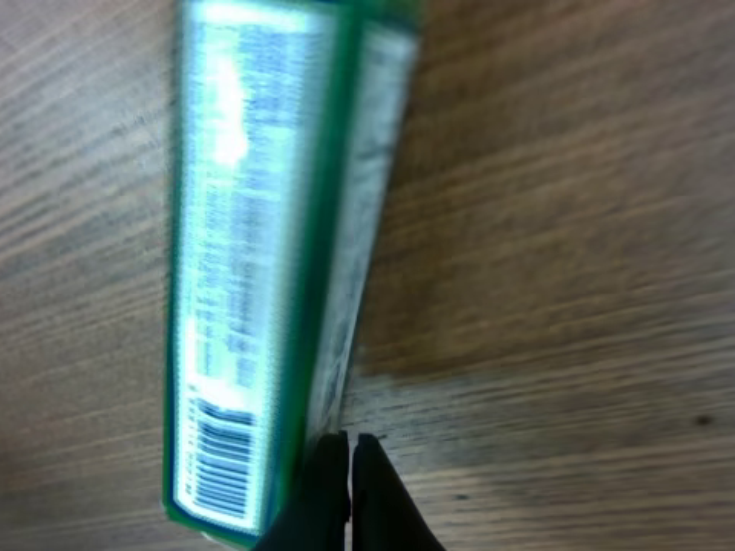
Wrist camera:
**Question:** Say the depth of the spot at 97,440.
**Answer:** 13.7 centimetres.

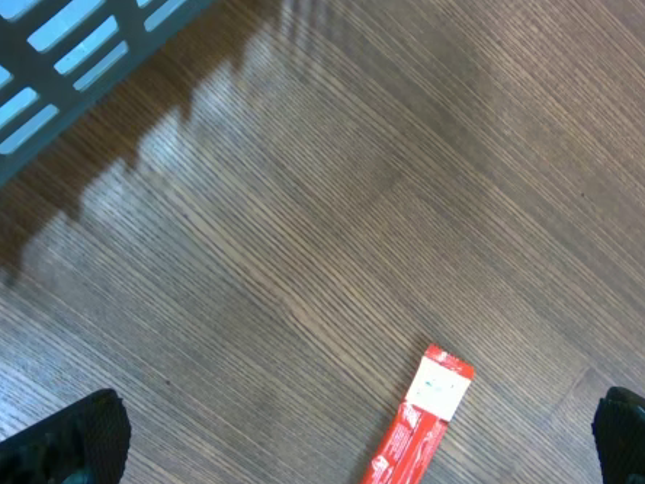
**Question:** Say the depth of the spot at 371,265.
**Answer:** 25.5 centimetres.

